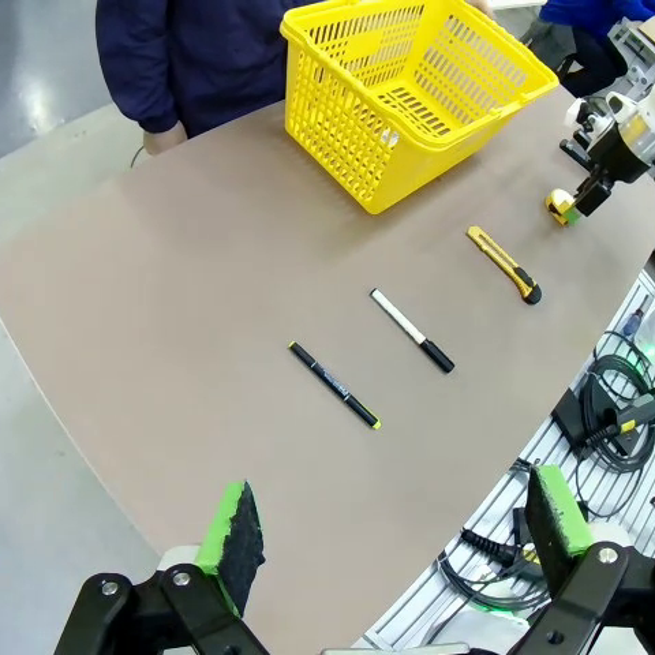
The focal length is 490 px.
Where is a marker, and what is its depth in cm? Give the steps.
Location: (430, 348)
Endpoints: (372, 290), (451, 370)
Apparent size = √((451 − 372)² + (370 − 290)²) = 112 px
Actual size ≈ 13.7 cm
Distance = focal length × actual size ÷ apparent size = 490 × 13.7 ÷ 112 = 59.9 cm
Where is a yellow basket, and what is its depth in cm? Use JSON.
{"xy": [403, 88], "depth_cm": 78.3}
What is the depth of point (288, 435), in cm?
50.8
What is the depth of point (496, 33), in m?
0.642
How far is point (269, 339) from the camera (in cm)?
54.2
